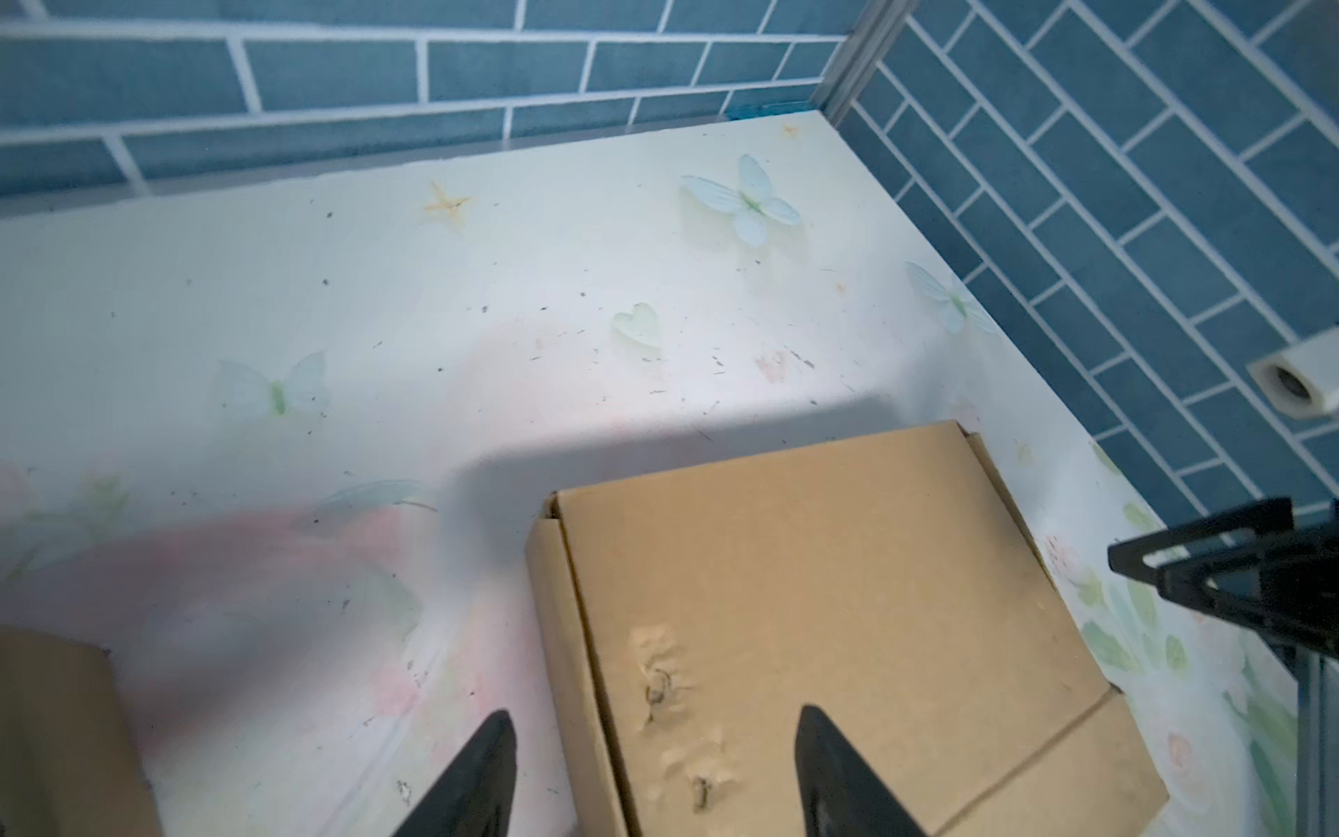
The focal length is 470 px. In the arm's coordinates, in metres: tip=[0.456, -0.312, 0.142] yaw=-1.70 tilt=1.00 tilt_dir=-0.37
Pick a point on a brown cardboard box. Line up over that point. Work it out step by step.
Brown cardboard box: at (834, 577)
Going straight down, the gripper lands at: (537, 728)
Error right in the image ≈ 0.120 m
Error up in the image ≈ 0.056 m
Image right, in the arm's axes = (cos(yaw), sin(yaw)) = (cos(-1.70), sin(-1.70)) = (-0.129, -0.992)
Image up, in the arm's axes = (-sin(yaw), cos(yaw)) = (0.992, -0.129)
Move = error right × image right + error up × image up = 0.120 × (-0.129, -0.992) + 0.056 × (0.992, -0.129) = (0.040, -0.126) m
Goal = tip + move = (0.456, -0.312) + (0.040, -0.126) = (0.496, -0.438) m
Distance to move = √(0.040² + (-0.126)²) = 0.132 m
Lined up already (within 0.02 m)? 0.132 ≥ 0.02, so no
